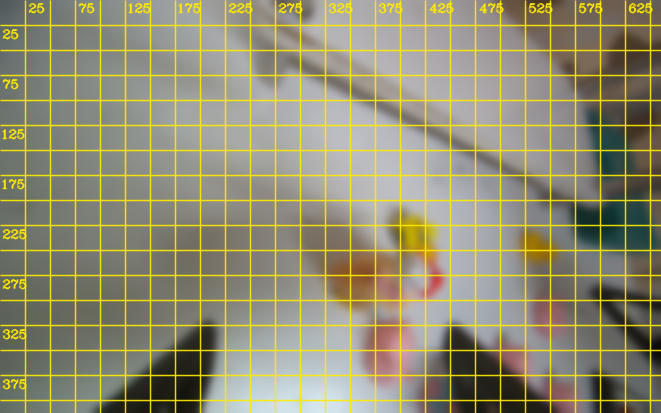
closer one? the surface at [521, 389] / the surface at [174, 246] the surface at [521, 389]
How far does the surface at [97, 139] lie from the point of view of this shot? approximately 0.139 meters
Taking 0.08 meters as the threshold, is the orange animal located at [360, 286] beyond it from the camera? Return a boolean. true
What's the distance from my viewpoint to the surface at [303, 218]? approximately 0.188 meters
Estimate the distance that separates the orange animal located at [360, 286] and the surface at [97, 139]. approximately 0.181 meters
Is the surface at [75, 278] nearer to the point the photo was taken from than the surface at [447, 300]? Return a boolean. true
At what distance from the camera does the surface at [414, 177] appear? approximately 0.256 meters
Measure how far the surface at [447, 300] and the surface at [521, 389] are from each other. approximately 0.198 meters
